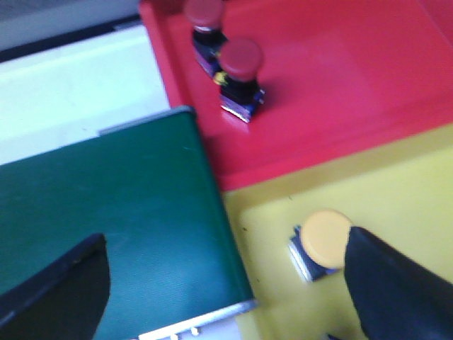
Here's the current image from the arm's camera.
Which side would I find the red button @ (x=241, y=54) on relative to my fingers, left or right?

For the red button @ (x=241, y=54), it's right.

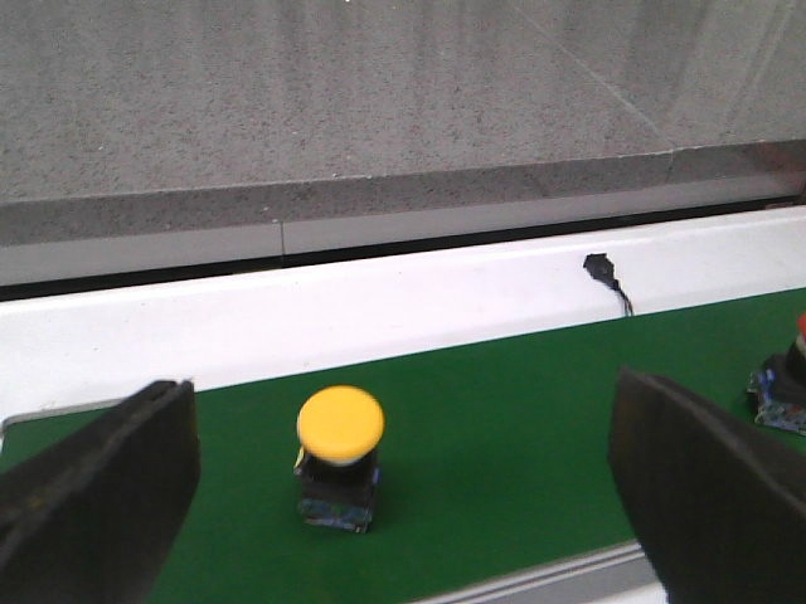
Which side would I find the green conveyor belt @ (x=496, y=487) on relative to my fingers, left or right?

For the green conveyor belt @ (x=496, y=487), it's right.

